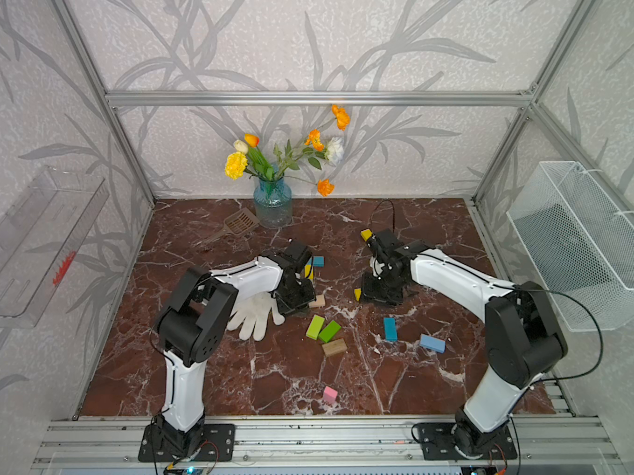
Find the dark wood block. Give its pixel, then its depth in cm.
(337, 346), 88.2 cm
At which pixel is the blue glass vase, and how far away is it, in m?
(274, 212), 1.068 m
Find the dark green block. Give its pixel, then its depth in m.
(329, 333), 0.907 m
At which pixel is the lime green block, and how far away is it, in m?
(317, 322), 0.925 m
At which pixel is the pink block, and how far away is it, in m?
(330, 394), 0.768 m
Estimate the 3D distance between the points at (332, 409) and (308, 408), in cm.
5.6
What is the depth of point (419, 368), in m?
0.862
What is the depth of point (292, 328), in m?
0.923
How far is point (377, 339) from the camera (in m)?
0.909
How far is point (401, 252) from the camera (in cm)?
67.8
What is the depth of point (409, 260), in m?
0.656
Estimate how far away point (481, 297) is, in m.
0.516
